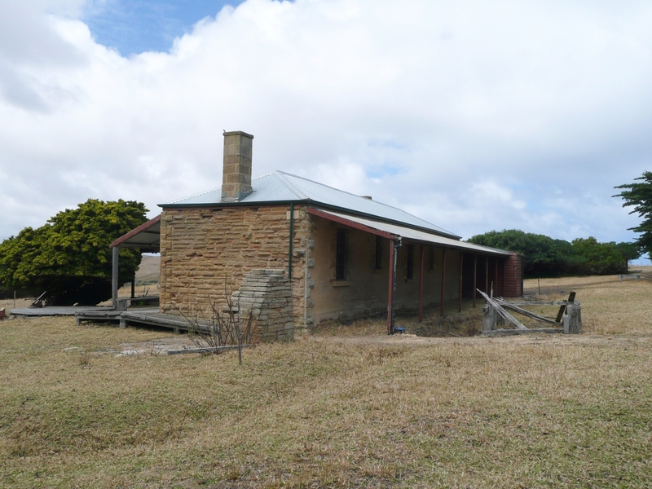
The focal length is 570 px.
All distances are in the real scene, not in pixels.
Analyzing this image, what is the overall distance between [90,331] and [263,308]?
6.13 meters

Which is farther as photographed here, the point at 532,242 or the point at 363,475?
the point at 532,242

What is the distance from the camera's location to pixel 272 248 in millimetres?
14031

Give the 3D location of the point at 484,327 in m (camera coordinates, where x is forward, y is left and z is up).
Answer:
(13.34, -3.70, -1.93)

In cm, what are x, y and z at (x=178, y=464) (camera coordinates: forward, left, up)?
(499, 129, -192)

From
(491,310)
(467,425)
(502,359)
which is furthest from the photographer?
(491,310)

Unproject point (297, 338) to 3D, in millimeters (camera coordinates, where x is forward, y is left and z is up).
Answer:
(11922, 603, -1963)

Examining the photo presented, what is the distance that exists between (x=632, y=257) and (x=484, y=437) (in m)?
38.5

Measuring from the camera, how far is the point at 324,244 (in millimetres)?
14414

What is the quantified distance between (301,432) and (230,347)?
4.18 metres

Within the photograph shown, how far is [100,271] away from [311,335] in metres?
11.8

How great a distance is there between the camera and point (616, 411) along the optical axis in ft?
19.4

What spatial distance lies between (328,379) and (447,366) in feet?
5.93

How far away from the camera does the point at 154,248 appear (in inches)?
780

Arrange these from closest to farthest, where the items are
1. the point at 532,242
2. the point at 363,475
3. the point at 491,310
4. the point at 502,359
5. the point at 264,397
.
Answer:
the point at 363,475 < the point at 264,397 < the point at 502,359 < the point at 491,310 < the point at 532,242

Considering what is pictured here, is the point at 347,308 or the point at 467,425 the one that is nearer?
the point at 467,425

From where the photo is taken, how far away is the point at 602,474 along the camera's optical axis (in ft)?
15.2

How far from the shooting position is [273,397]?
7.27 meters

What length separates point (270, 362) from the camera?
342 inches

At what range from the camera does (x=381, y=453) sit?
508cm

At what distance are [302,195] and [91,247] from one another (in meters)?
10.9

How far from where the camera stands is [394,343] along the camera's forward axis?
11.3 metres

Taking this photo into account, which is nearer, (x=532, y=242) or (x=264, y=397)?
(x=264, y=397)
